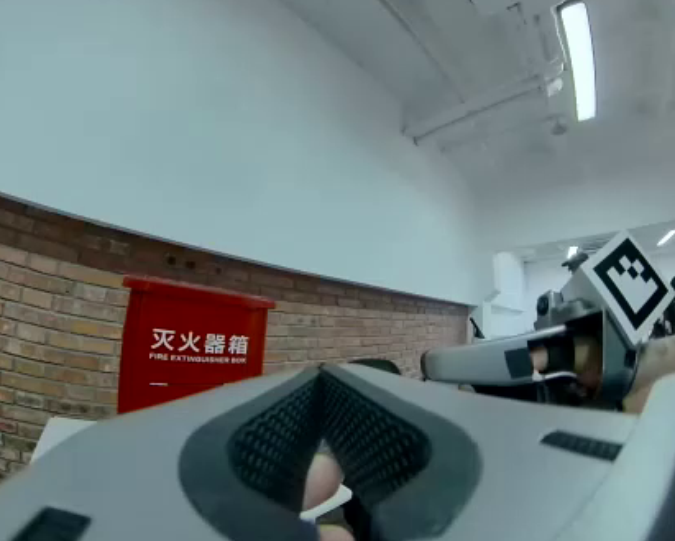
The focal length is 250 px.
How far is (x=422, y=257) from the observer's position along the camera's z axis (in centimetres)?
195.9

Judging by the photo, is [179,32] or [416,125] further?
[416,125]

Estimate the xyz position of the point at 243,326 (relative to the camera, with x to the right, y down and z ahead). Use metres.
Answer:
(-0.227, 0.140, 0.580)

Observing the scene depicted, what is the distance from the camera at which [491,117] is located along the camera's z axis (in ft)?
6.987

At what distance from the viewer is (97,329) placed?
0.624m

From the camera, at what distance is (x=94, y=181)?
53.0 centimetres

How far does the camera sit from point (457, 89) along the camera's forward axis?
1.788 metres

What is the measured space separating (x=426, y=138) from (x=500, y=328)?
11.525 feet

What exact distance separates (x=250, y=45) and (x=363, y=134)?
89.7cm

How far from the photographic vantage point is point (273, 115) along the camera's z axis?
1.022 m

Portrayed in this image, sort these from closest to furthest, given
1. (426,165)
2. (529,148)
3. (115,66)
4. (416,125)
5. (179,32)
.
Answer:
(115,66) → (179,32) → (416,125) → (426,165) → (529,148)

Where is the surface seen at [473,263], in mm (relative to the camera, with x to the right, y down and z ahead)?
(1732, -57, 2964)

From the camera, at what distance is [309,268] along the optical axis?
1.137 metres

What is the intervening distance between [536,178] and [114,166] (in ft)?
13.992

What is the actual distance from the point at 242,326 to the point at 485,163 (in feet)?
11.554

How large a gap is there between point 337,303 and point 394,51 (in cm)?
193.6

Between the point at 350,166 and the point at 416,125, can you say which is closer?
the point at 350,166

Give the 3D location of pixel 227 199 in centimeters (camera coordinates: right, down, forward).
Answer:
(-42.1, -26.6, 86.5)

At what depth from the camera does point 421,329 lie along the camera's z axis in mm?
2118

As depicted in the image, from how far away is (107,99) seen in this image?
521 mm

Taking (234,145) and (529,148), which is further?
(529,148)

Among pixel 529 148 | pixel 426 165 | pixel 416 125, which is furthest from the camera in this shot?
pixel 529 148

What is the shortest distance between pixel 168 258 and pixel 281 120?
2.696 feet
